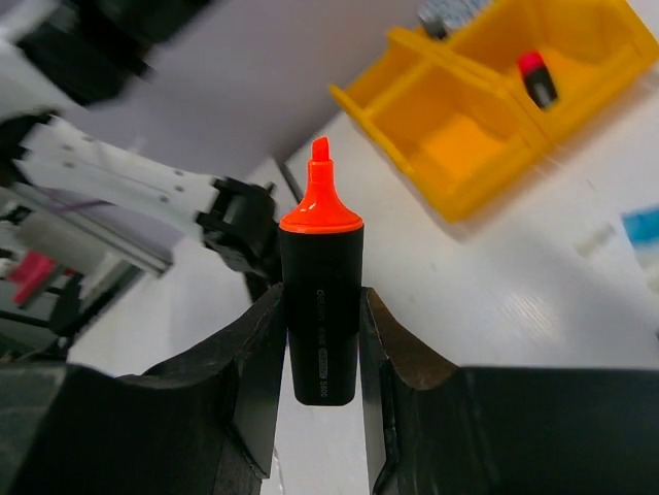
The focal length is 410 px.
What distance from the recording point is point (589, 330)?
0.30m

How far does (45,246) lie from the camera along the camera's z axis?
93.8 cm

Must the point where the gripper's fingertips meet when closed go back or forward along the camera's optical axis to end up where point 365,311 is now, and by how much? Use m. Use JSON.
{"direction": "back", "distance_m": 0.030}

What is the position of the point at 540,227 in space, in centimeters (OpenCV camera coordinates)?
(18.6, -1.6, 37.0)

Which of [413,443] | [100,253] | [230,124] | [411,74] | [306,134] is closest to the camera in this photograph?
[413,443]

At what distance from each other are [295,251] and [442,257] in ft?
1.02

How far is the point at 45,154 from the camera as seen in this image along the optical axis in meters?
0.41

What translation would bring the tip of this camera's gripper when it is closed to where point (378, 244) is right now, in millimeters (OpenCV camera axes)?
(53, -19, 332)

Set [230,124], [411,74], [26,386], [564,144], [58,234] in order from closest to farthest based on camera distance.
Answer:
1. [26,386]
2. [564,144]
3. [411,74]
4. [230,124]
5. [58,234]

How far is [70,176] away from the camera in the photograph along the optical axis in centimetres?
41.8

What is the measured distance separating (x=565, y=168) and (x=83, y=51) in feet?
1.31

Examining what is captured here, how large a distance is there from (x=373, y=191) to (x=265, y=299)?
1.398ft

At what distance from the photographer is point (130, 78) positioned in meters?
0.25

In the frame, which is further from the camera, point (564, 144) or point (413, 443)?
point (564, 144)

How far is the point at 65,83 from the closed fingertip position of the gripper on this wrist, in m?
0.25

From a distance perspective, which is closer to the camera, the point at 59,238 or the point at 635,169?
the point at 635,169

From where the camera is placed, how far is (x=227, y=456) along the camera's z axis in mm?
62

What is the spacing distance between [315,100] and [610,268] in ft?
1.81

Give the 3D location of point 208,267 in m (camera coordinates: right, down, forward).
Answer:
(-0.220, 0.039, 0.686)

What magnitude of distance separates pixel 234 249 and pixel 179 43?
375 millimetres

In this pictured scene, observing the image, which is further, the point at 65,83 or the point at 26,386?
the point at 65,83

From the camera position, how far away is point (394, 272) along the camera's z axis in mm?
444

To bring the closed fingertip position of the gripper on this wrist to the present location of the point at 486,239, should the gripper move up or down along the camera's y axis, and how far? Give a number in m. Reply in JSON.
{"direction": "up", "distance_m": 0.024}

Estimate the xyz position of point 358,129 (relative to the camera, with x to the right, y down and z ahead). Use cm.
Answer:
(3.3, -18.3, 64.4)

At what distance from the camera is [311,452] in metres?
0.38

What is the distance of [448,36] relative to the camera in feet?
1.79

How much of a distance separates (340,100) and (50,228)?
2.507 ft
